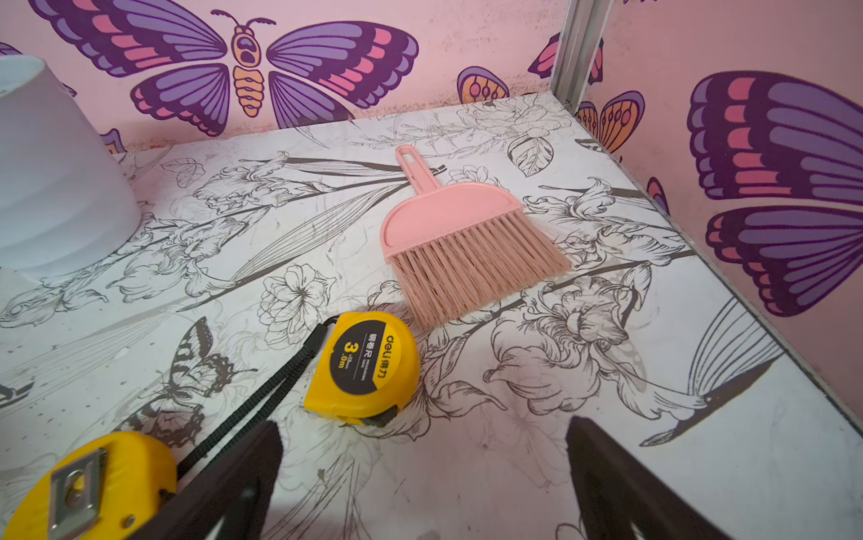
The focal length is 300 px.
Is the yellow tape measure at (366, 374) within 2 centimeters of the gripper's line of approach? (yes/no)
No
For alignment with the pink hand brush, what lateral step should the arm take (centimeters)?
2.9 centimeters to the right
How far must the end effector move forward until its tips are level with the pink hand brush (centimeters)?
14.3 centimeters
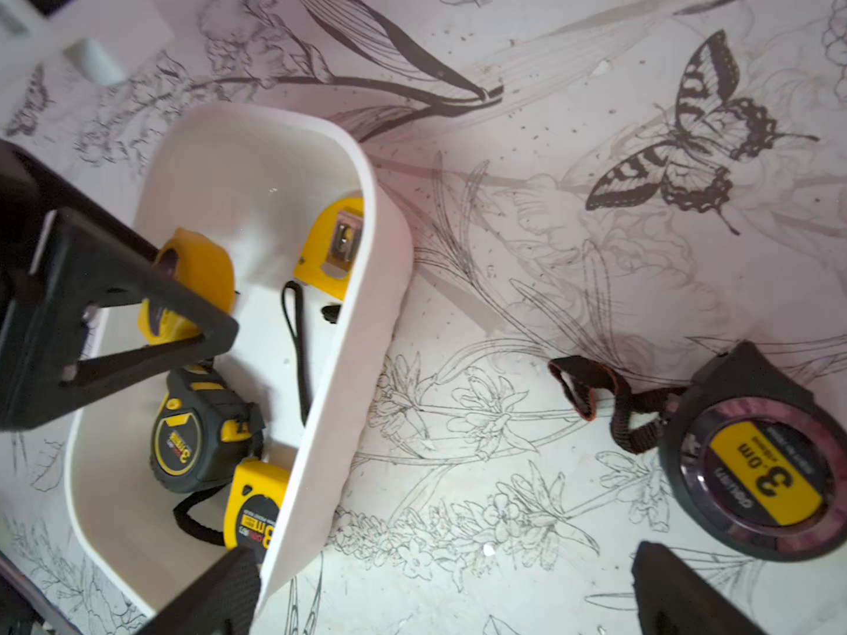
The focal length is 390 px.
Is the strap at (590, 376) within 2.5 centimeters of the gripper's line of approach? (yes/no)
No
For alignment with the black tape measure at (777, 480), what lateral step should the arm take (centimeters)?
11.3 centimeters to the right
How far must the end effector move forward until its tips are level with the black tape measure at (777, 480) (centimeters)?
3.9 centimeters
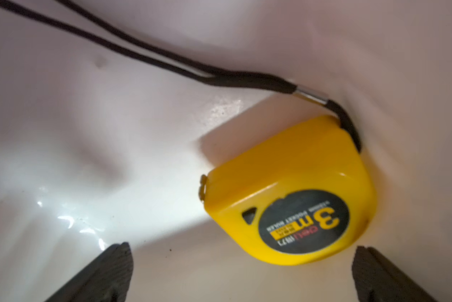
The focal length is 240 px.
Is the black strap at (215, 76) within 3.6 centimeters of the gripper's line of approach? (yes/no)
No
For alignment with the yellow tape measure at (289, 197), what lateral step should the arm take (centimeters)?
1.7 centimeters to the right
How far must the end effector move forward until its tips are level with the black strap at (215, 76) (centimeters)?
1.9 centimeters
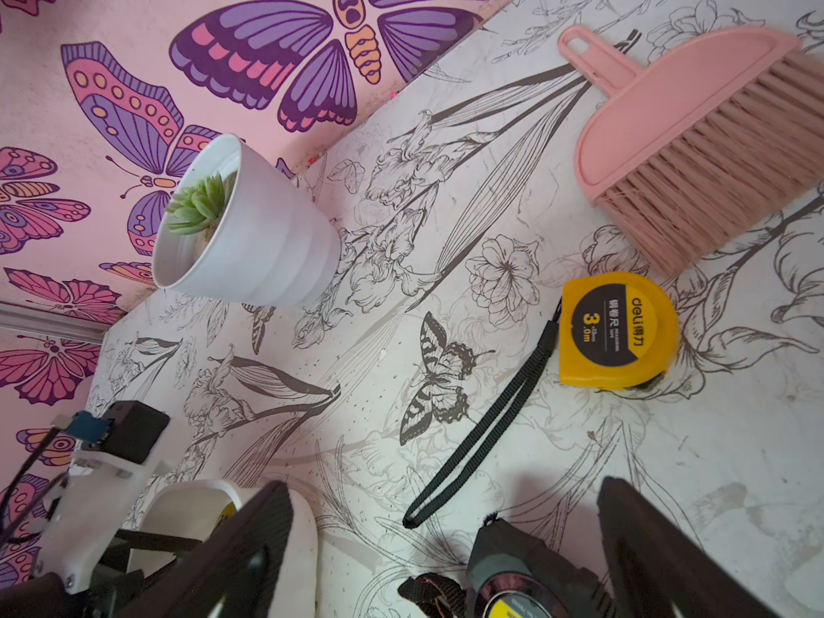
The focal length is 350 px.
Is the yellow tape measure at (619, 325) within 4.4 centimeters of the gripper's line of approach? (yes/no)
No
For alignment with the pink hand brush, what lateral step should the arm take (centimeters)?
14.7 centimeters to the right
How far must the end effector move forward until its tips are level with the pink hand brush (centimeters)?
14.3 centimeters
